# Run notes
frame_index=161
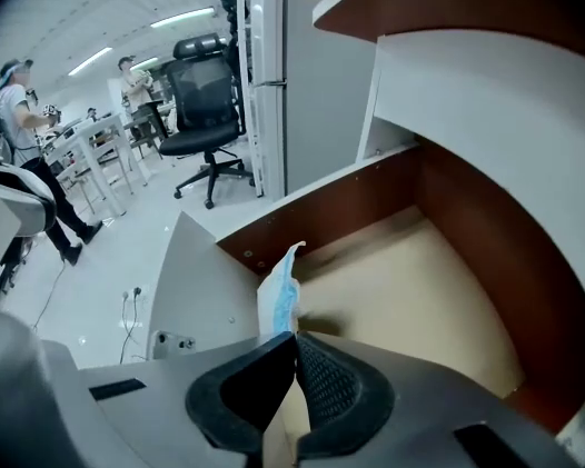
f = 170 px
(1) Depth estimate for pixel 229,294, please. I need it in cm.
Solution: Maybe 17.7 centimeters.
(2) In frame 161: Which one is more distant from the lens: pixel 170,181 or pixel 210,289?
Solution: Pixel 170,181, by depth.
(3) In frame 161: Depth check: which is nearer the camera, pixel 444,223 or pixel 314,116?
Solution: Pixel 444,223 is closer.
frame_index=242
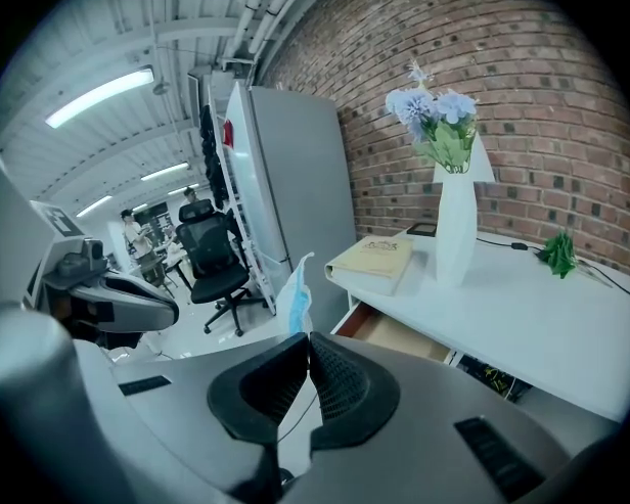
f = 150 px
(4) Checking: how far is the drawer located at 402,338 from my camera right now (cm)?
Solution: Roughly 39.4 centimeters.
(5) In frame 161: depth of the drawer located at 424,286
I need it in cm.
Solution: 15.3 centimeters, roughly.
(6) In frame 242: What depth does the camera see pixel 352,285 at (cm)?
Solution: It's about 33.2 centimeters away.
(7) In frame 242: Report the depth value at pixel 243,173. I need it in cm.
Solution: Roughly 70.4 centimeters.
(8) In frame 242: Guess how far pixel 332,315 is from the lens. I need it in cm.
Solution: It's roughly 102.2 centimeters from the lens.
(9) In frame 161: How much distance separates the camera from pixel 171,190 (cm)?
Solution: About 135.2 centimeters from the camera.
